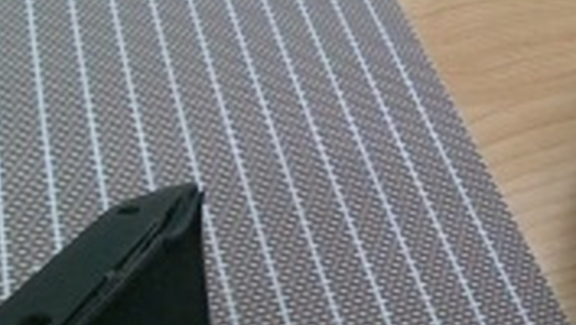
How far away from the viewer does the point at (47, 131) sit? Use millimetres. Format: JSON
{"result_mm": 218}
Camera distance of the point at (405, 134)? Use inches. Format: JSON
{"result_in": 9.0}
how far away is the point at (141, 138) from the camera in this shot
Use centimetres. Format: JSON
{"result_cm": 21.9}
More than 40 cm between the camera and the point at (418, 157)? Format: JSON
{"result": false}
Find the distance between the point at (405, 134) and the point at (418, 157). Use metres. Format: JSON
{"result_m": 0.010}
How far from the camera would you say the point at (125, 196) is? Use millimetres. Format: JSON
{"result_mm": 206}
